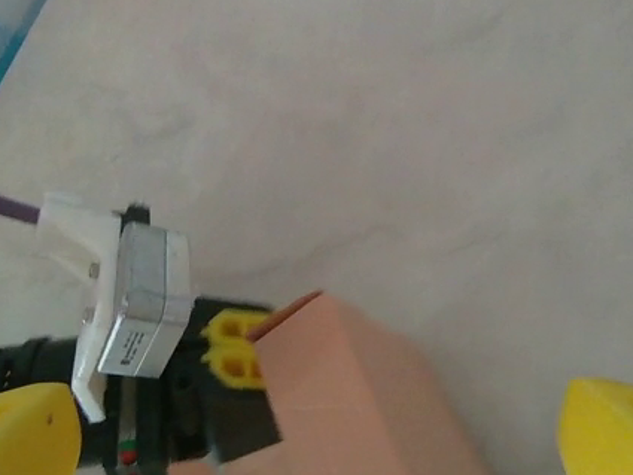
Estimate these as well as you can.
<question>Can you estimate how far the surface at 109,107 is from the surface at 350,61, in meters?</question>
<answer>0.243m.</answer>
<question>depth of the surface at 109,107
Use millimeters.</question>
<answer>516mm.</answer>
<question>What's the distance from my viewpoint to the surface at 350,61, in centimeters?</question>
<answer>39.5cm.</answer>
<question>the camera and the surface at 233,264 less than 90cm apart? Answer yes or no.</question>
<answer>Yes.</answer>
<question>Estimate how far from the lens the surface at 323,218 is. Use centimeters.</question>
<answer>36.7cm.</answer>
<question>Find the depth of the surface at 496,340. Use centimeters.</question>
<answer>29.5cm.</answer>
